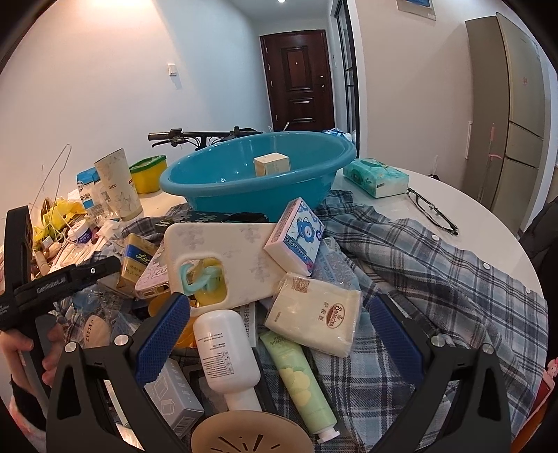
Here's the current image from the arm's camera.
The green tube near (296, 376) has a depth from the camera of 0.136 m.
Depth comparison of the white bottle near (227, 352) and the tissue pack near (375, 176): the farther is the tissue pack.
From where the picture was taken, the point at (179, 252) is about 0.144 m away.
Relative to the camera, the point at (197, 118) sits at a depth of 1.377 m.
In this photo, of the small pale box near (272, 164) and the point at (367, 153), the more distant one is the point at (367, 153).
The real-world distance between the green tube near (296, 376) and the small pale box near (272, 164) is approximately 0.363 m.
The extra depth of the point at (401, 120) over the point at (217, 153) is 0.706 m.
